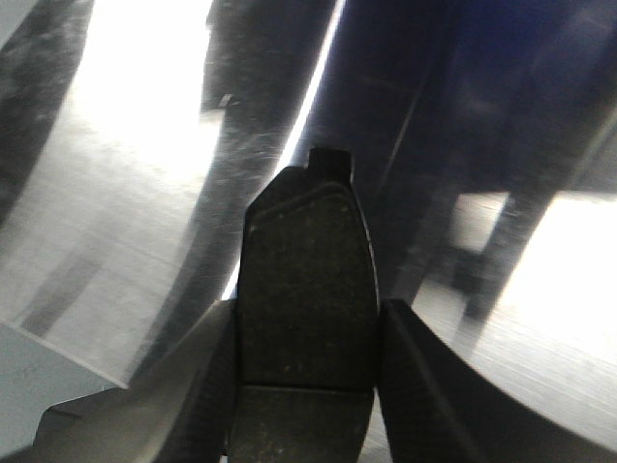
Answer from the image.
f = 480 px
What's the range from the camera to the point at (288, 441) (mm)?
Roughly 118 mm from the viewpoint.

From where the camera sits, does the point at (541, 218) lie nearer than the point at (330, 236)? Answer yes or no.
no

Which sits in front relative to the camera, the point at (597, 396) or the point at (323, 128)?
Pretty sure it's the point at (597, 396).

